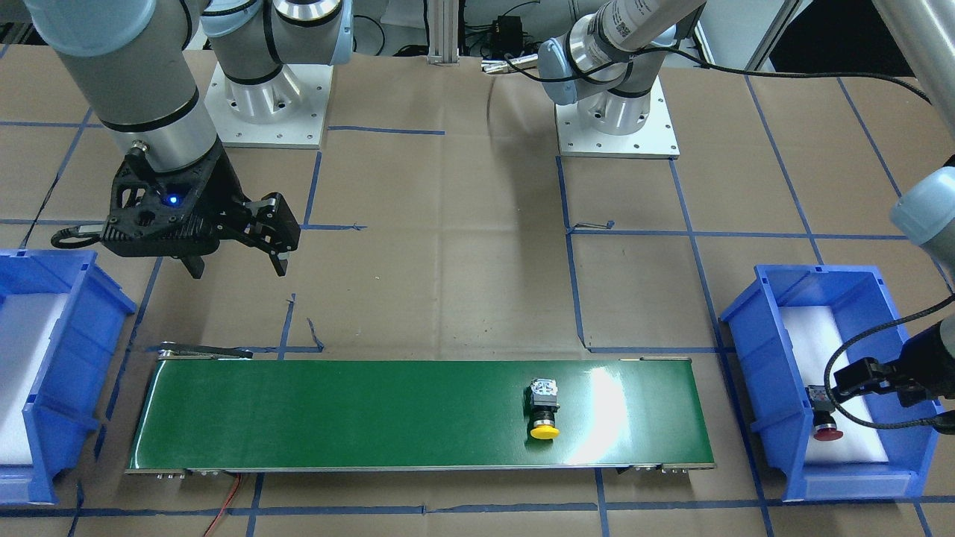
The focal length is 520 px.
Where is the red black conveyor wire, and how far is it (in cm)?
(237, 475), 72.1 cm
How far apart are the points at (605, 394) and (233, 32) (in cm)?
86.2
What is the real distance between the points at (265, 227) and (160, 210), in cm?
13.0
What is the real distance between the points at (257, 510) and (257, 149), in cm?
67.6
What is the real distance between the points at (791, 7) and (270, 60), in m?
1.713
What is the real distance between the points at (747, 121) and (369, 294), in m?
0.910
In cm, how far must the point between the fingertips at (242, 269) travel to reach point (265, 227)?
7.5
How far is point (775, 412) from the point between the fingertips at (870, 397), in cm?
11.7
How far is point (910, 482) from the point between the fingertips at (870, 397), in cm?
14.7
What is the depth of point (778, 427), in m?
0.761
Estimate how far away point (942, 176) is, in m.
0.515
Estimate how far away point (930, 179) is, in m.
0.519
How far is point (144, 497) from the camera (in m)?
0.720
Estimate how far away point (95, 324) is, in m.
0.771
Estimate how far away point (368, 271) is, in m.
0.925
